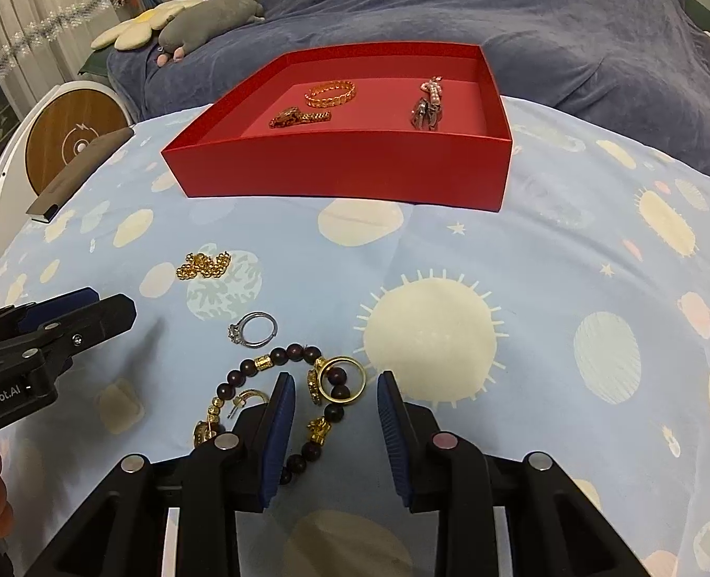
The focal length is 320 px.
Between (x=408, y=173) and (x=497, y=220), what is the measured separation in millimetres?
59

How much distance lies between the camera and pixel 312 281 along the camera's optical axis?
0.550 feet

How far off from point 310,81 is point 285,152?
248mm

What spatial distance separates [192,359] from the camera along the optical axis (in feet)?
0.490

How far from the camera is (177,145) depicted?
21.1 cm

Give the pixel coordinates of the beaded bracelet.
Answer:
[335, 412]

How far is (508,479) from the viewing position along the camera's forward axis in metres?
0.062

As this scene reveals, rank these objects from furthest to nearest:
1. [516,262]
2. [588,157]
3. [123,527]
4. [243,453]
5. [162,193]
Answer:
[162,193] > [588,157] > [516,262] > [243,453] > [123,527]

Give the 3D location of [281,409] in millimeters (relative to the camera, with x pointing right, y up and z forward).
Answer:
(-22, -38, 93)

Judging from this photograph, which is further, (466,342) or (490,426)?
(466,342)

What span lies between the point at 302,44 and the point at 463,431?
87.8cm

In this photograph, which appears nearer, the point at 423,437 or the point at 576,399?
the point at 423,437

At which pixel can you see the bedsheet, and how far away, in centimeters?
(570, 250), 15.4 centimeters

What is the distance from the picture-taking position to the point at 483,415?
0.383 feet

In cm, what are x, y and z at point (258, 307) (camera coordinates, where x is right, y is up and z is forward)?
(-5.0, -1.0, 16.3)

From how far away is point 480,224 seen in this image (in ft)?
0.569

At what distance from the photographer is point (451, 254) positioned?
0.540ft

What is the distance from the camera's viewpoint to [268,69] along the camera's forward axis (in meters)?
0.300

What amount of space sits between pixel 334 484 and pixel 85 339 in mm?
121
